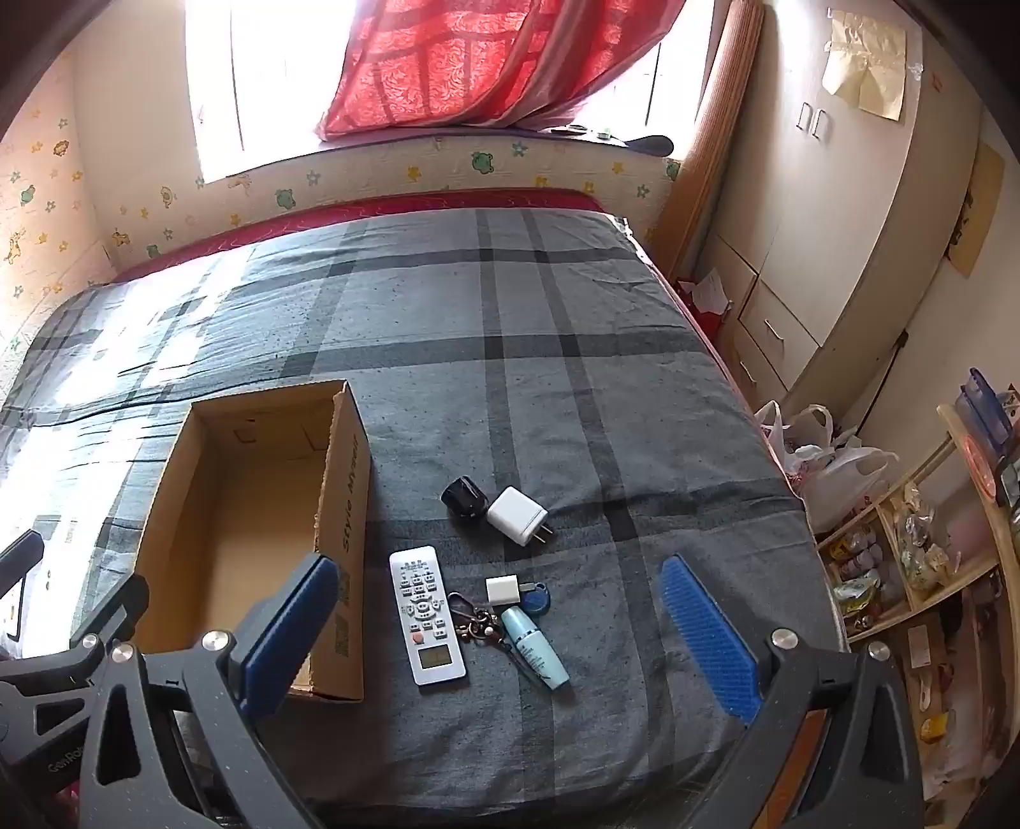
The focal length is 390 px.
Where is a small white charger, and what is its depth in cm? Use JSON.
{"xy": [511, 513], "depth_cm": 39.3}
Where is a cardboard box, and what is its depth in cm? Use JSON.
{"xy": [263, 482], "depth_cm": 42.1}
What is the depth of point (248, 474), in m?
0.43
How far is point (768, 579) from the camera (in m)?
0.34
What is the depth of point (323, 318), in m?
0.62
